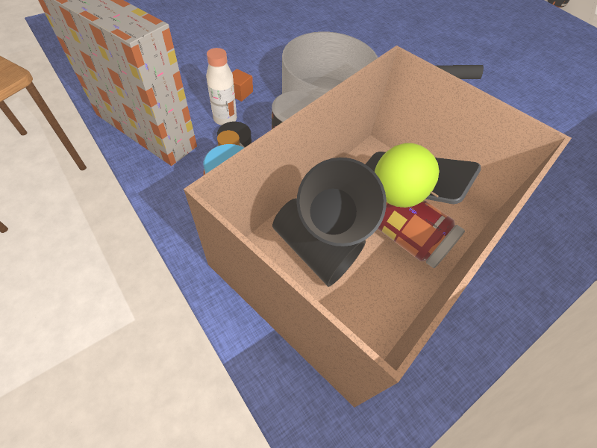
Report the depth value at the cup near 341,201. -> approximately 44.8 cm
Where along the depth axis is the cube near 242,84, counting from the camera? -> approximately 66.2 cm
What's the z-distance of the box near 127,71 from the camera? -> approximately 46.4 cm
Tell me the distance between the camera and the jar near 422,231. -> approximately 47.4 cm
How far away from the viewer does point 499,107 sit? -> approximately 47.0 cm
